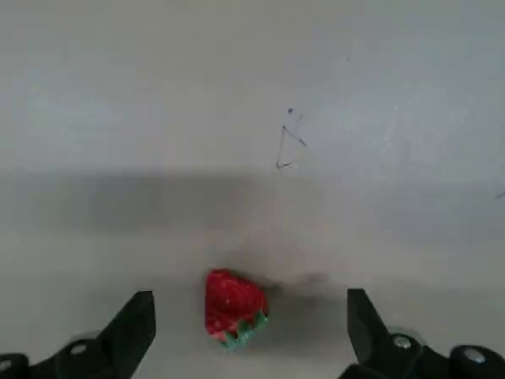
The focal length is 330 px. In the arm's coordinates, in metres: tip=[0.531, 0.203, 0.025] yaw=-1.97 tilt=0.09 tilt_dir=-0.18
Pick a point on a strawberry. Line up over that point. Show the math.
Strawberry: pixel (234, 305)
Spot straight below the gripper: (254, 288)
Gap right in the image ≈ -0.009 m
Gap up in the image ≈ -0.007 m
Image right, in the arm's axes = (cos(yaw), sin(yaw)) = (cos(-1.97), sin(-1.97)) = (-0.389, -0.921)
Image up, in the arm's axes = (-sin(yaw), cos(yaw)) = (0.921, -0.389)
Move = gap right × image right + gap up × image up = -0.009 × (-0.389, -0.921) + (-0.007) × (0.921, -0.389) = (-0.003, 0.011) m
New position = tip + move = (0.531, 0.203) + (-0.003, 0.011) = (0.528, 0.214) m
Distance to move = √((-0.003)² + 0.011²) = 0.011 m
Lined up before moving (within 0.02 m)? 0.011 < 0.02, so yes
